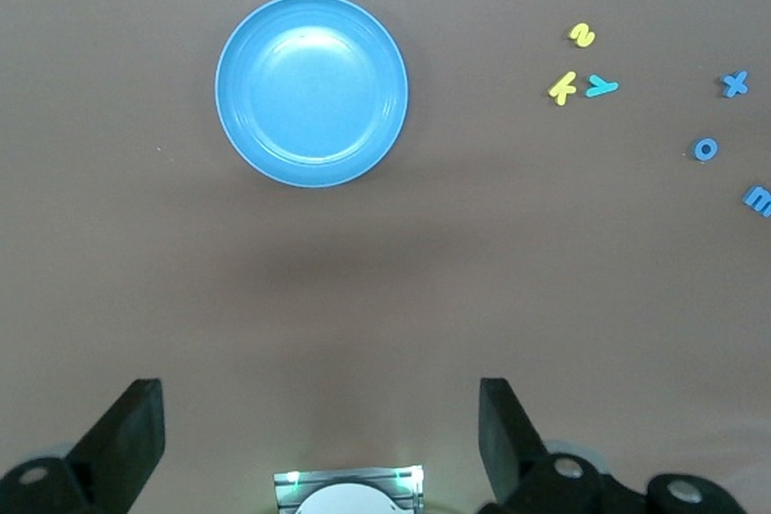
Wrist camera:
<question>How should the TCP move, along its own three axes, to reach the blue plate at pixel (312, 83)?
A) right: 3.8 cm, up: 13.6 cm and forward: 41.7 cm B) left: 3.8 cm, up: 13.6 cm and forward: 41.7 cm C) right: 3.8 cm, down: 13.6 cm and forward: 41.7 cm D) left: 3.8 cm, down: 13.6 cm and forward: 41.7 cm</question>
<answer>B</answer>
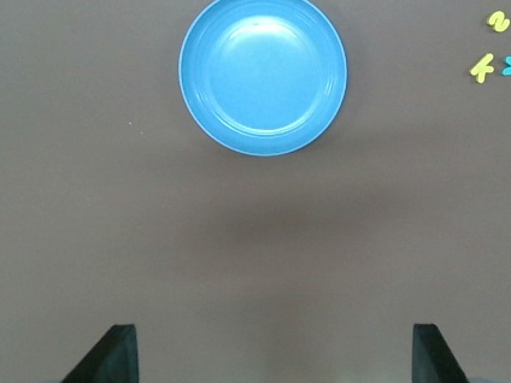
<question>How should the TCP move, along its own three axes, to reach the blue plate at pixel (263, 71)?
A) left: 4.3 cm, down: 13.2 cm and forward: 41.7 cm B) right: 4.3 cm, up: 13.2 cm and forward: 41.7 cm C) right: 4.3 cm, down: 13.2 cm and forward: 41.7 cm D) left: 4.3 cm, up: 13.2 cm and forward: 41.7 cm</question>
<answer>D</answer>
